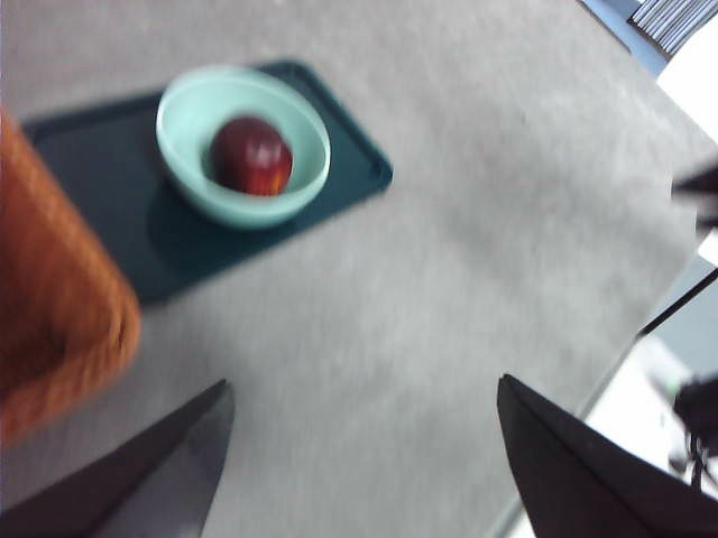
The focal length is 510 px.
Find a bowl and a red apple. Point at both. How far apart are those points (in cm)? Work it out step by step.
Bowl: pixel (208, 95), depth: about 39.1 cm
Red apple: pixel (250, 154), depth: about 35.5 cm
Gap across the image: about 6.6 cm
Depth gap = 39.1 - 35.5 = 3.6 cm
Total distance = sqrt(gap across the image^2 + depth gap^2) = sqrt(6.6^2 + 3.6^2) = 7.5 cm
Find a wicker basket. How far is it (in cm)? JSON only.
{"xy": [68, 305], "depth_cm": 28.4}
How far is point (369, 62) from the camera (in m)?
0.56
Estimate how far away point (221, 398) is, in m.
0.11
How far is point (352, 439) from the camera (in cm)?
34.5
